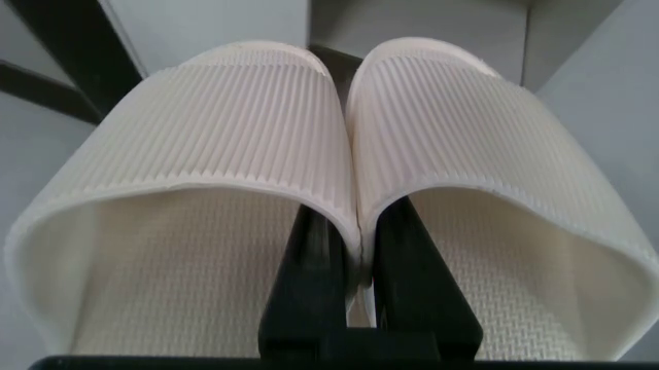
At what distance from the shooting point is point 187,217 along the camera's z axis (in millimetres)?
157

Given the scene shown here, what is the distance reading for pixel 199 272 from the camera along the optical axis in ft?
0.485

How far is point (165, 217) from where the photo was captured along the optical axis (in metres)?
0.157

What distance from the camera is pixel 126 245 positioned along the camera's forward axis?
0.144m

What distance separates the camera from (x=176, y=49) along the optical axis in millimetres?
441

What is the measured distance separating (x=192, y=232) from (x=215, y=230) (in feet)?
0.037

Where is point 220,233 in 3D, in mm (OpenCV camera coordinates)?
(-49, 23, 155)

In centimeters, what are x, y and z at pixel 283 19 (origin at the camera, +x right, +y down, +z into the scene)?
(-5.0, -18.4, 37.3)

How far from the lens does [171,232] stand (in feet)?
0.512

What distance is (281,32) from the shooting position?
1.269ft

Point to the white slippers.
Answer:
[247,134]

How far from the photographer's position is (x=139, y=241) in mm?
152
